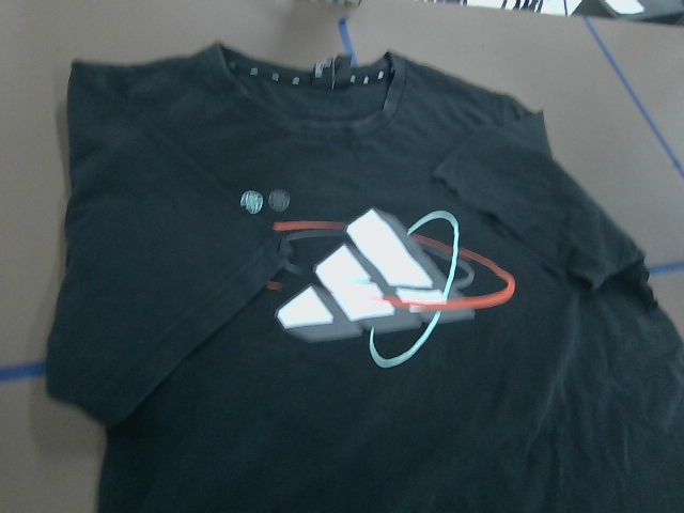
The camera is separated from pixel x=221, y=297 by 360 mm.
The estimated distance from pixel x=121, y=61 to pixel x=525, y=412 is 454 mm.
Of the two, pixel x=121, y=61 and pixel x=257, y=384, the farther is pixel x=121, y=61.
Pixel x=525, y=412 has a depth from the camera of 387 mm.
Of pixel x=265, y=188 and pixel x=636, y=165, the lower depth value goes to pixel x=265, y=188.
Along the camera's viewing axis, pixel x=245, y=75 is 473 mm out.
As the crow flies, pixel x=636, y=165 to pixel x=257, y=384 is 521 mm.
